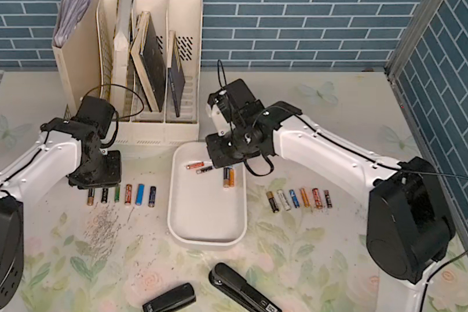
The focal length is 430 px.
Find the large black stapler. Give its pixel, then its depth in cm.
(221, 276), 81.0 cm
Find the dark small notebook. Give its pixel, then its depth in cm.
(176, 80), 119.8 cm
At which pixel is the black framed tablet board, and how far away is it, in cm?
(148, 62), 99.3 cm
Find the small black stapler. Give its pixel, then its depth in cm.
(183, 296), 80.0 cm
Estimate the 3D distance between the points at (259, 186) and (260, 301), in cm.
27.3
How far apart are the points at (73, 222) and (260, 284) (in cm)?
41.7
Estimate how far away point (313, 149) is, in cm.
60.1
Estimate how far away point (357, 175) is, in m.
0.54
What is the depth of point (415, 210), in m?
0.55
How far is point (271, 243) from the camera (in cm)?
90.8
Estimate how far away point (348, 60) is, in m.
1.25
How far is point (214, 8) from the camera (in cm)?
110.7
